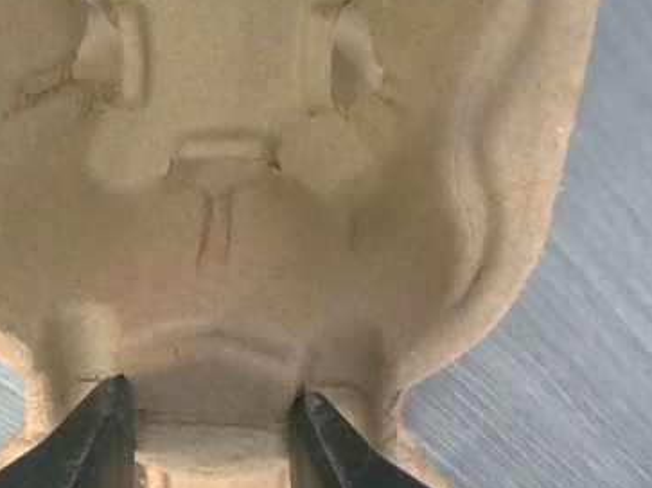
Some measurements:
<question>Work out how far the cardboard cup carrier located at column 214, row 187 is from the camera's viewpoint. In inches, please.</question>
<answer>6.3 inches</answer>
<question>I want to know how far point column 509, row 271 is from the camera. In inches, please.</question>
<answer>5.1 inches</answer>
<question>what depth is point column 320, row 230 at
In inches, please.</question>
<answer>6.1 inches</answer>
<question>Estimate how far point column 509, row 271 lies from point column 20, row 101 in the physical scene. In inches, please.</question>
<answer>3.3 inches</answer>
<question>How far back from the lens is point column 139, row 304 in inches?</question>
<answer>5.6 inches</answer>
<question>Give me the range from the camera to point column 523, row 368. In inches, please.</question>
<answer>13.4 inches</answer>
